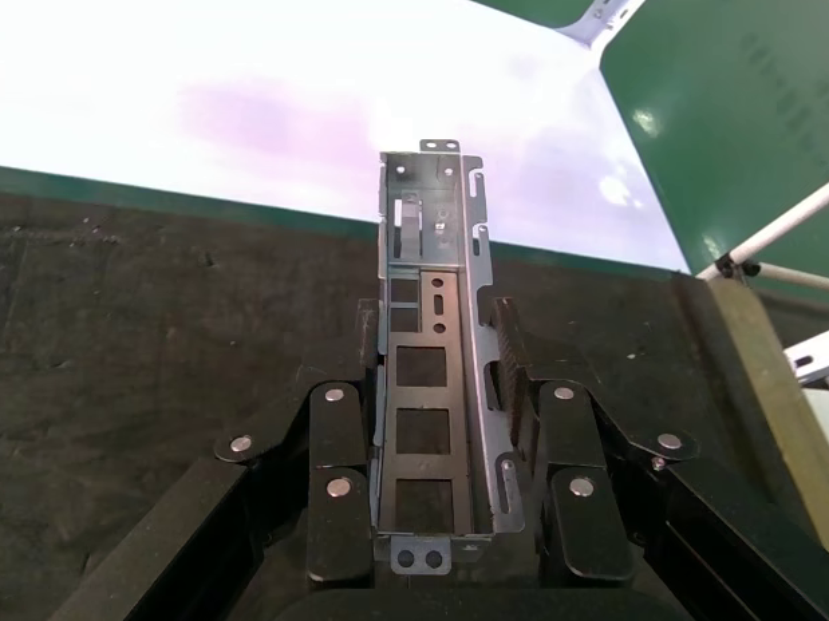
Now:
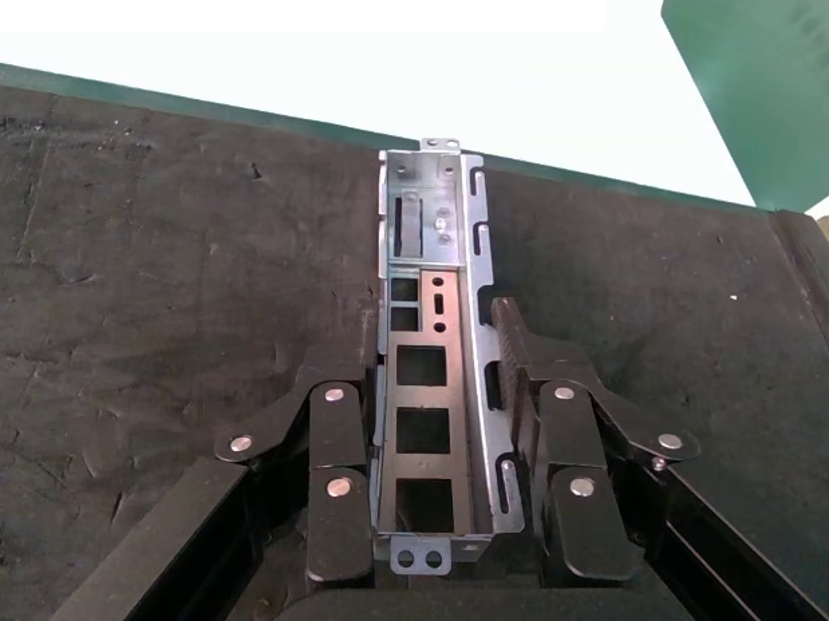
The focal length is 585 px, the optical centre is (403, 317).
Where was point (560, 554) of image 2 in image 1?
on the gripper
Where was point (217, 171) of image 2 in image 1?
[174, 262]
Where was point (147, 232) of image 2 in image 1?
[113, 320]
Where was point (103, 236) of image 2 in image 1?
[74, 325]
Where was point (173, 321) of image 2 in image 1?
[134, 400]
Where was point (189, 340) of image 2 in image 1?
[148, 416]
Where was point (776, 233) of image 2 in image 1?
[674, 295]
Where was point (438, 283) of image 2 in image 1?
moved
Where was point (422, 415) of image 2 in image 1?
moved
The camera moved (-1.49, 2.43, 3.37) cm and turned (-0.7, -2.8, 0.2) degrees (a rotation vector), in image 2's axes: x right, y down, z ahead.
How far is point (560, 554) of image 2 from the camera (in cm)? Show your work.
Same point in image 1: it moves with the camera, so can't triangulate
Depth by eye ≈ 8.2 cm
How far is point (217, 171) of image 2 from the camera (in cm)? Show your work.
Same point in image 1: (174, 262)
Lens distortion: small
Corrected for the turn = (174, 262) rotated by (0.7, 2.8, -0.2) degrees = (206, 257)
Disparity in y = 257 − 171 = 86 px
Pixels from centre = 257 − 317 = -60 px
Depth = (focal length × move down − pixels from centre × move ahead) / disparity = (585 × 2.43 − (-60) × 3.37) / 86 = (1421.55 − (-202.2)) / 86 = 1623.75 / 86 = 18.9 cm
